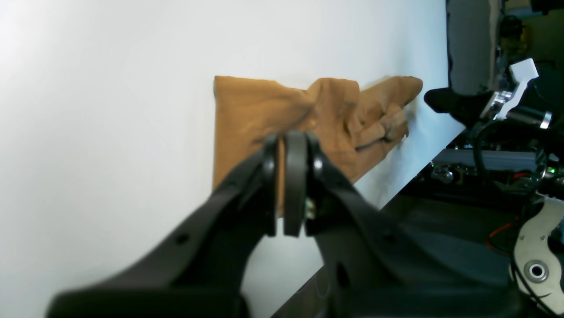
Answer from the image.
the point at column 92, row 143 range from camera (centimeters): 16.9
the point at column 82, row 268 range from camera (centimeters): 16.6
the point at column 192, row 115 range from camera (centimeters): 21.1
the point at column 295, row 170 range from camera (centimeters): 9.6
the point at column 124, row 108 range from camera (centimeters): 17.9
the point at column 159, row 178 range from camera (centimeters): 19.6
